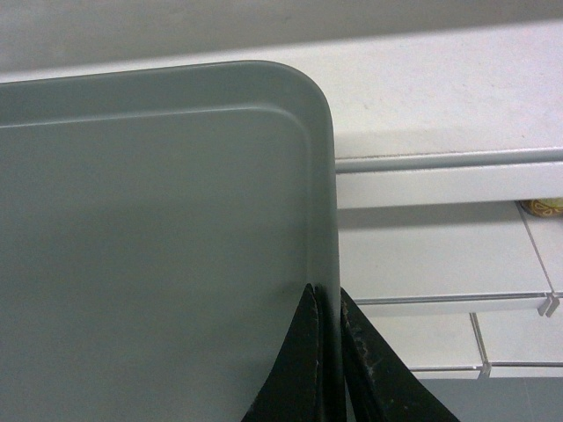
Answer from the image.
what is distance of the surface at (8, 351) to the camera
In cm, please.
around 11.0 centimetres

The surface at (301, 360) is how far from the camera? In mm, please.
around 70 millimetres

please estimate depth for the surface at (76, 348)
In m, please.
around 0.105 metres

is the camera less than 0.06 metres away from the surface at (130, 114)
no

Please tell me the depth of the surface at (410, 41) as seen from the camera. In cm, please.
around 30.9 centimetres

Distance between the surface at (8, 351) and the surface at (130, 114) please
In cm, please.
around 9.9 centimetres

